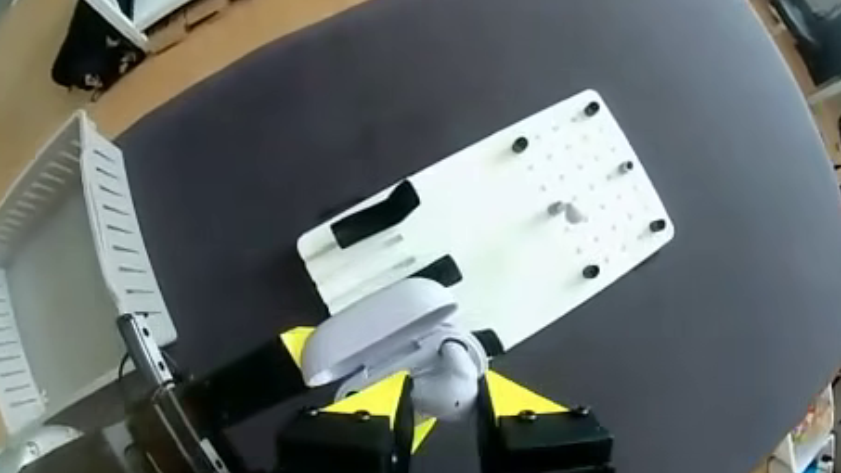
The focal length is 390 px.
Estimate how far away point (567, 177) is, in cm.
32.4
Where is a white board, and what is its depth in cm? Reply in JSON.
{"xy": [487, 201], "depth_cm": 31.5}
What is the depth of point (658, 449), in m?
0.31
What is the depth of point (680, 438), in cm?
31.5
